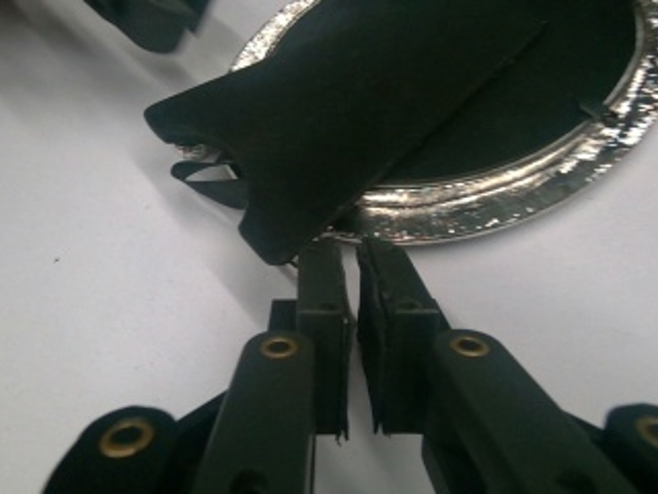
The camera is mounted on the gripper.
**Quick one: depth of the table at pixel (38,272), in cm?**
12.1 cm.

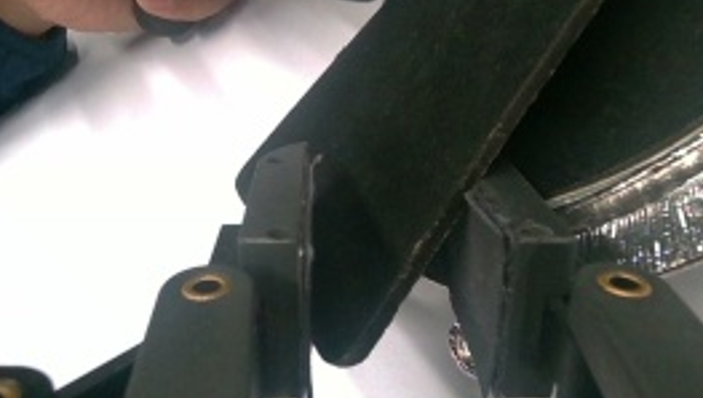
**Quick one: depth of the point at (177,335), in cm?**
6.0 cm.

